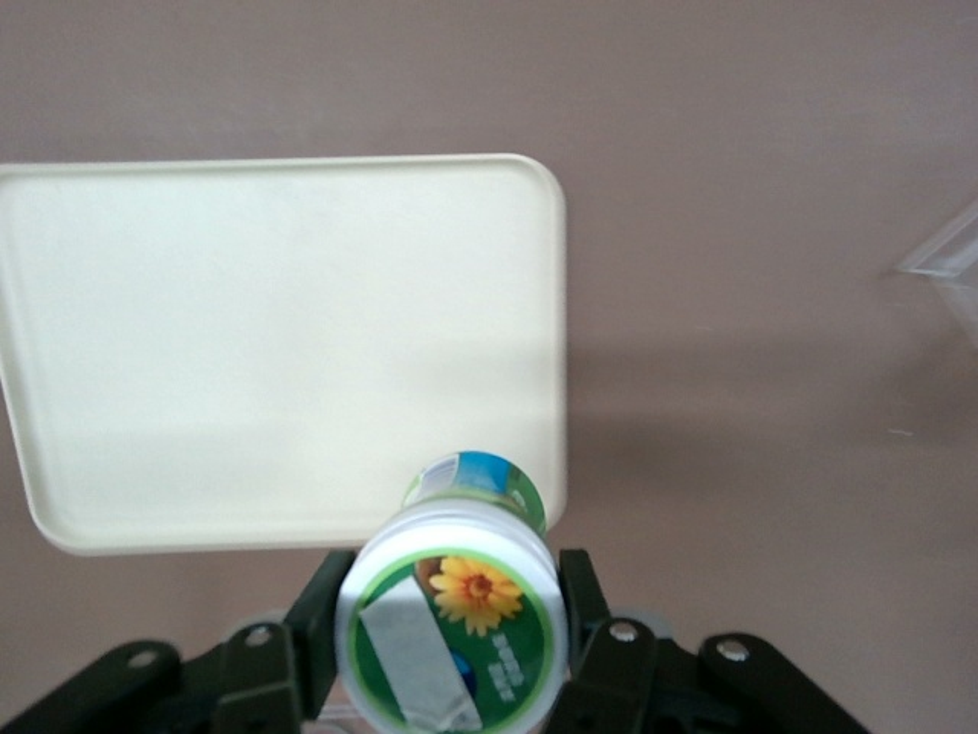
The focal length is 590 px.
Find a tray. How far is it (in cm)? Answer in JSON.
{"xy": [246, 343], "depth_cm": 40.9}
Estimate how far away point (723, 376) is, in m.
0.43
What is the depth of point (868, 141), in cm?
39.2
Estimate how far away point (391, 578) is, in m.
0.13
